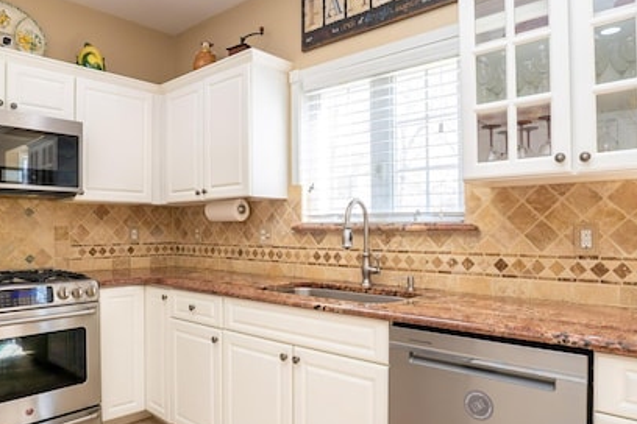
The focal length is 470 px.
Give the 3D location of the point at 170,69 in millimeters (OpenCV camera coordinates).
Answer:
(-1235, -1185, 3843)

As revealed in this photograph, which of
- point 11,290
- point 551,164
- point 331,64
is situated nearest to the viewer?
point 551,164

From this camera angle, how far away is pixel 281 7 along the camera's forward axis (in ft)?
10.0

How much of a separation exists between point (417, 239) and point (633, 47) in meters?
1.16

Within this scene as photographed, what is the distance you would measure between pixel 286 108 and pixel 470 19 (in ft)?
4.30

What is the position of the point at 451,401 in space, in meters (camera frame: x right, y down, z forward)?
(0.44, 0.64, 1.57)

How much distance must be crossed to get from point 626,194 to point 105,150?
2.86 metres

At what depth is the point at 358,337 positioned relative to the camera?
1.82 metres

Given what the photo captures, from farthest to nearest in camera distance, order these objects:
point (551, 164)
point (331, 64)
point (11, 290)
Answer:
point (331, 64)
point (11, 290)
point (551, 164)

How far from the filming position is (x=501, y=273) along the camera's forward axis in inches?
83.8

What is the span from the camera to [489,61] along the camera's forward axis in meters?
1.88

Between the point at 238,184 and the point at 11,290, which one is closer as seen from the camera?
the point at 11,290

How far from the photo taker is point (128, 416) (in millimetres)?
2823

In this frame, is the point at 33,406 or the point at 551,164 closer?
the point at 551,164

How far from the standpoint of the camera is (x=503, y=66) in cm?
184

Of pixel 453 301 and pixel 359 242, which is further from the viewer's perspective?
pixel 359 242

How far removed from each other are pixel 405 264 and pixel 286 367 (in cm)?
81

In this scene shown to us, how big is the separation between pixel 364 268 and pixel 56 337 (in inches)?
67.4

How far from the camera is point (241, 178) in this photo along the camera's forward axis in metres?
2.77

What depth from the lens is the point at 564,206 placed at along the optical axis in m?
1.99

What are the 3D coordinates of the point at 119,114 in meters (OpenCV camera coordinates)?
(-1.36, -0.66, 3.11)

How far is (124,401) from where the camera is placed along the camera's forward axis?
2.74 metres

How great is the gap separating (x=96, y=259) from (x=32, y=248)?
441mm
